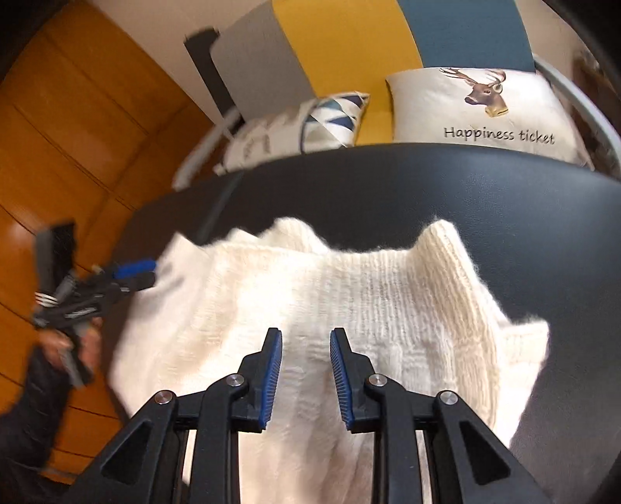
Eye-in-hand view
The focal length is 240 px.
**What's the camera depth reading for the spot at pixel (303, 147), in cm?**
56.3 cm.

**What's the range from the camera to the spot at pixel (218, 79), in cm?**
77.3 cm.

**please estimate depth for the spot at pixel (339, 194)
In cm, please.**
26.6 cm.

